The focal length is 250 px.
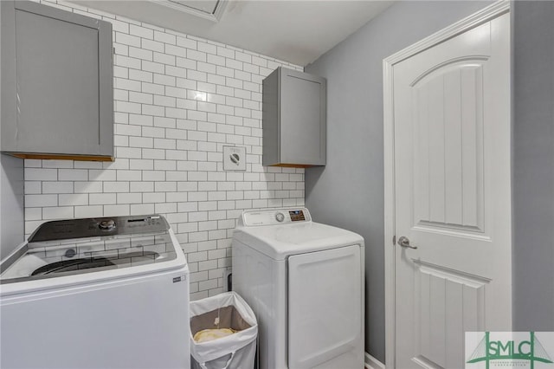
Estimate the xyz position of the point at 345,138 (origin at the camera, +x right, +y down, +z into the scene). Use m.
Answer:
(0.57, -0.39, 2.12)

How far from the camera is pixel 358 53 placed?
1.98 meters

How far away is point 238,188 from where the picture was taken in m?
2.27

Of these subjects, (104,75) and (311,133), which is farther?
(311,133)

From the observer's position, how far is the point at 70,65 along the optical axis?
139 centimetres

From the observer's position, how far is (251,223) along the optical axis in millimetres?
2049

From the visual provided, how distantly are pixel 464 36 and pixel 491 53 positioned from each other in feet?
0.60

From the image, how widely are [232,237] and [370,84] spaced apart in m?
1.62

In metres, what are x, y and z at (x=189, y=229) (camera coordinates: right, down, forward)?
(-0.71, 0.37, 2.05)

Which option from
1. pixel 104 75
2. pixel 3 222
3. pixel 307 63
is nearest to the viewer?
pixel 3 222

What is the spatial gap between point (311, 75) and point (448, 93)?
1150 millimetres

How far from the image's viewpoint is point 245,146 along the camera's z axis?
229cm

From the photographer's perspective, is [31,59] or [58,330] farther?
[31,59]

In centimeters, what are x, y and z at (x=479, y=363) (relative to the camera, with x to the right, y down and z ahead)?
(102, 90, 129)

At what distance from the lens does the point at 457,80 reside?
138 centimetres

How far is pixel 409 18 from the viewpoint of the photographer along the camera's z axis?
63.7 inches

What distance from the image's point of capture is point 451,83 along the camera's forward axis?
4.63 ft

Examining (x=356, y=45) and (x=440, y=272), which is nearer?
(x=440, y=272)

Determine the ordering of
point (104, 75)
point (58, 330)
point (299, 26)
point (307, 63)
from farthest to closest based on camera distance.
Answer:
point (307, 63) → point (299, 26) → point (104, 75) → point (58, 330)

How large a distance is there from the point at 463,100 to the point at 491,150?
0.31 metres

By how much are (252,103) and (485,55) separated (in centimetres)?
165

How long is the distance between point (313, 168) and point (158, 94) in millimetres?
1492

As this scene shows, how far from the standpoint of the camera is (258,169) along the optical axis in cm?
237
